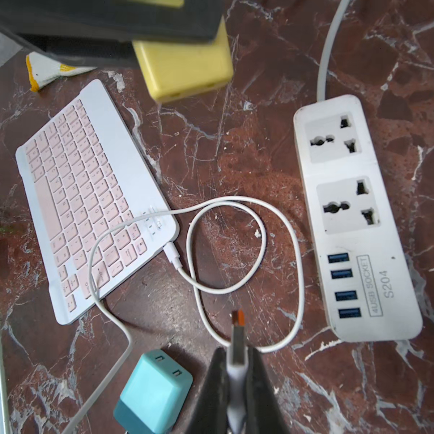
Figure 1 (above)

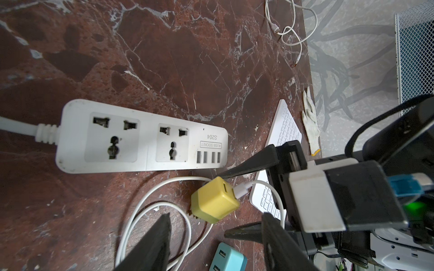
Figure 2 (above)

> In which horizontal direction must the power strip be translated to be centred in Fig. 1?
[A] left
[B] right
[A] left
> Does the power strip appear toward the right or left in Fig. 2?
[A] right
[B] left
[B] left
